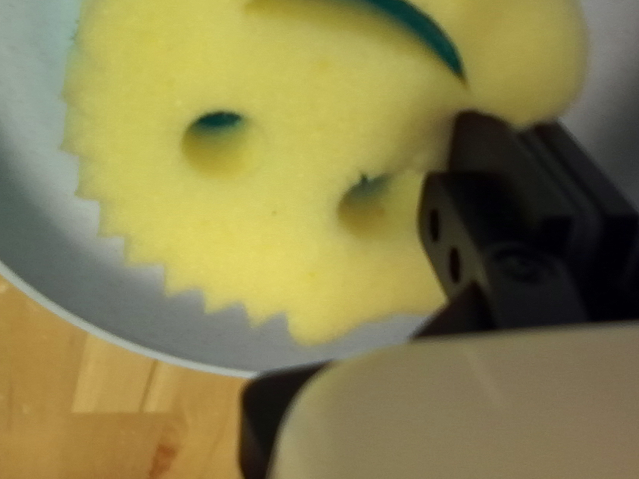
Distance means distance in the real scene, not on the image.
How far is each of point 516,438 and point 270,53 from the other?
0.087 metres

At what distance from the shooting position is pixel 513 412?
0.076m

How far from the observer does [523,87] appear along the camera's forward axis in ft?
0.490

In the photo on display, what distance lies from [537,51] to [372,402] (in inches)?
3.59

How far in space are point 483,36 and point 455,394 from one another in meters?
0.084

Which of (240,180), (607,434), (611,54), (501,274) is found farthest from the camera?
(611,54)

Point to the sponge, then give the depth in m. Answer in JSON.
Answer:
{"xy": [311, 82], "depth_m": 0.144}

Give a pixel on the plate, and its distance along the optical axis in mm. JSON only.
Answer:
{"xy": [1, 8], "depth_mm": 155}

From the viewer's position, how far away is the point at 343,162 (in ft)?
0.511

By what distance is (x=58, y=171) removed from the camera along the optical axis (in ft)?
0.612

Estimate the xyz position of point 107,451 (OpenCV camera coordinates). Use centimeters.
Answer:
(-7.8, 7.8, 28.6)

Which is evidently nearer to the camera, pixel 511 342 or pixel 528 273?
pixel 511 342

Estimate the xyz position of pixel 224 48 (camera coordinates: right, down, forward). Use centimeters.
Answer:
(-1.7, -3.4, 13.7)

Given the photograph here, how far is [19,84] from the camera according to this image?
0.168m

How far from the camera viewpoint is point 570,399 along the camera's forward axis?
0.077 m

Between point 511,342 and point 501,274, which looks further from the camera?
point 501,274

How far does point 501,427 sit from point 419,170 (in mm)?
90

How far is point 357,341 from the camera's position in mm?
243

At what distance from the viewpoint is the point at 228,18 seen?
133 millimetres
